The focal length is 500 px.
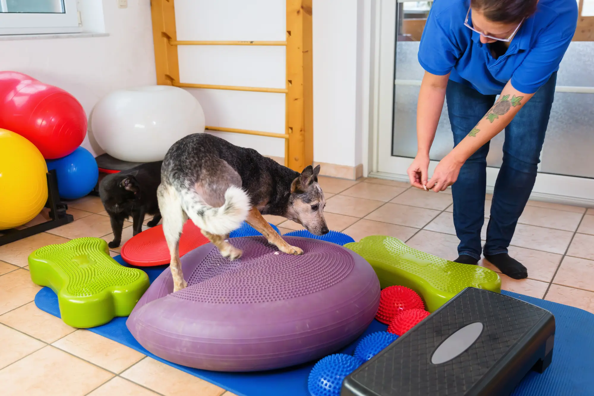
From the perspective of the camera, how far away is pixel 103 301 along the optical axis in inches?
72.8

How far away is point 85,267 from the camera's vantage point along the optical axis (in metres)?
2.07

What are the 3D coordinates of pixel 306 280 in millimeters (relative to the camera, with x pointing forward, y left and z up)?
(1687, -33, -280)

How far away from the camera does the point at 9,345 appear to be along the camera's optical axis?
70.7 inches

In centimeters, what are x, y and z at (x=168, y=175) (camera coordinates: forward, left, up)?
(181, 47, 8)

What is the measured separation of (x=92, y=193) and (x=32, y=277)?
1415 mm

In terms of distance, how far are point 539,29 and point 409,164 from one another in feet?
7.25

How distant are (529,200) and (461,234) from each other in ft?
4.07

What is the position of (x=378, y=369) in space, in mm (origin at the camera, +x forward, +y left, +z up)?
(1278, -210, -440)

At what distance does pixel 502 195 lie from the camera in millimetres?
2248

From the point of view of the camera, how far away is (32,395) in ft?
5.04

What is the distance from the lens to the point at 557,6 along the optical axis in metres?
1.59

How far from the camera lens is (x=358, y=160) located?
3.93 m

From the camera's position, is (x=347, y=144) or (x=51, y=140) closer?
(x=51, y=140)

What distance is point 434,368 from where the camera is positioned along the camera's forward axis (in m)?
1.29

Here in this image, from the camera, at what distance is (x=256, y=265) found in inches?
72.2

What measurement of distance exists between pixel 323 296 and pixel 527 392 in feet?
2.20

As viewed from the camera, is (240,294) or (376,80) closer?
(240,294)

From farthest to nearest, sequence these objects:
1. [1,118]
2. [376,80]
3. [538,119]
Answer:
[376,80]
[1,118]
[538,119]

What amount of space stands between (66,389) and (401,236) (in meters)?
1.83

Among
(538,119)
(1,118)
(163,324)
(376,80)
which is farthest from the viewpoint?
(376,80)

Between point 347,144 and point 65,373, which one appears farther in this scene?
point 347,144

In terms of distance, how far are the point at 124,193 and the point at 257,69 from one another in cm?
186
